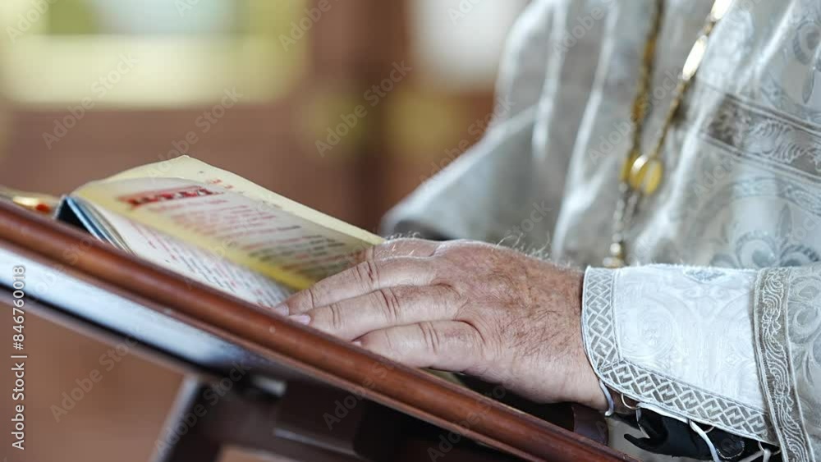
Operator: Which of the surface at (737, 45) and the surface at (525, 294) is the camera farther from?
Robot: the surface at (737, 45)
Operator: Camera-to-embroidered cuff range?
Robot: 94.5 cm
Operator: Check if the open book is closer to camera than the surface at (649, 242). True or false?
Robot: true
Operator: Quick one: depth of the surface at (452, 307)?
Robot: 89.9 cm
